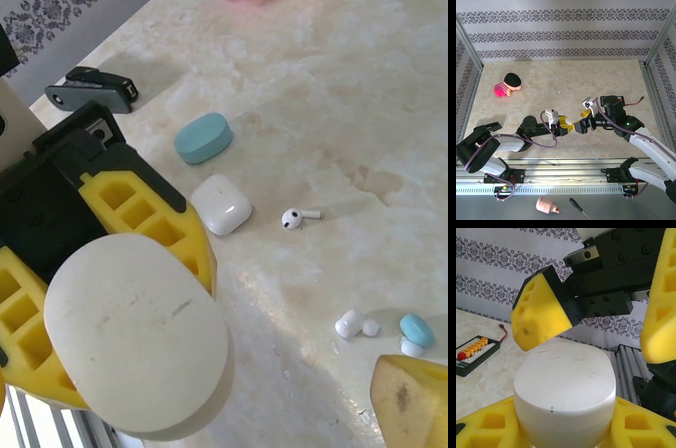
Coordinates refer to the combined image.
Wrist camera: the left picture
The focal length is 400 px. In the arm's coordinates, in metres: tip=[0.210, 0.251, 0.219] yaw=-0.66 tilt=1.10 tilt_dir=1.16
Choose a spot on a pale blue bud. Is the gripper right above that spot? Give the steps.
Pale blue bud: pixel (414, 330)
Where the gripper would land: (192, 377)
Gap right in the image ≈ 0.066 m
Gap up in the image ≈ 0.060 m
Image right, in the arm's axes = (cos(yaw), sin(yaw)) = (cos(-0.66), sin(-0.66)) = (0.790, -0.613)
Image up, in the arm's axes = (-sin(yaw), cos(yaw)) = (0.613, 0.790)
Move = gap right × image right + gap up × image up = 0.066 × (0.790, -0.613) + 0.060 × (0.613, 0.790) = (0.089, 0.007) m
Target = tip + move = (0.210, 0.251) + (0.089, 0.007) = (0.299, 0.258) m
Length of the move = √(0.089² + 0.007²) = 0.089 m
Lined up (within 0.02 m)? 0.089 ≥ 0.02, so no
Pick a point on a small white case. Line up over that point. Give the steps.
Small white case: pixel (222, 204)
Where the gripper would land: (192, 377)
Gap right in the image ≈ -0.050 m (measured in the arm's xy plane; from this camera angle, the point appears right of the landing spot)
Gap up in the image ≈ 0.189 m
Image right, in the arm's axes = (cos(yaw), sin(yaw)) = (cos(-0.66), sin(-0.66)) = (0.790, -0.613)
Image up, in the arm's axes = (-sin(yaw), cos(yaw)) = (0.613, 0.790)
Move = gap right × image right + gap up × image up = -0.050 × (0.790, -0.613) + 0.189 × (0.613, 0.790) = (0.076, 0.180) m
Target = tip + move = (0.210, 0.251) + (0.076, 0.180) = (0.286, 0.431) m
Length of the move = √(0.076² + 0.180²) = 0.195 m
Lined up before moving (within 0.02 m)? 0.195 ≥ 0.02, so no
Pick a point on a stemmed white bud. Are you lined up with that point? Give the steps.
Stemmed white bud: pixel (299, 217)
Where the gripper would land: (192, 377)
Gap right in the image ≈ 0.012 m
Gap up in the image ≈ 0.161 m
Image right, in the arm's axes = (cos(yaw), sin(yaw)) = (cos(-0.66), sin(-0.66)) = (0.790, -0.613)
Image up, in the arm's axes = (-sin(yaw), cos(yaw)) = (0.613, 0.790)
Move = gap right × image right + gap up × image up = 0.012 × (0.790, -0.613) + 0.161 × (0.613, 0.790) = (0.108, 0.120) m
Target = tip + move = (0.210, 0.251) + (0.108, 0.120) = (0.318, 0.371) m
Length of the move = √(0.108² + 0.120²) = 0.161 m
Lined up (within 0.02 m)? 0.161 ≥ 0.02, so no
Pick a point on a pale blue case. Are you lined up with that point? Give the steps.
Pale blue case: pixel (201, 140)
Where the gripper would land: (192, 377)
Gap right in the image ≈ -0.066 m (measured in the arm's xy plane; from this camera angle, the point appears right of the landing spot)
Gap up in the image ≈ 0.271 m
Image right, in the arm's axes = (cos(yaw), sin(yaw)) = (cos(-0.66), sin(-0.66)) = (0.790, -0.613)
Image up, in the arm's axes = (-sin(yaw), cos(yaw)) = (0.613, 0.790)
Move = gap right × image right + gap up × image up = -0.066 × (0.790, -0.613) + 0.271 × (0.613, 0.790) = (0.114, 0.255) m
Target = tip + move = (0.210, 0.251) + (0.114, 0.255) = (0.324, 0.506) m
Length of the move = √(0.114² + 0.255²) = 0.279 m
Lined up (within 0.02 m)? 0.279 ≥ 0.02, so no
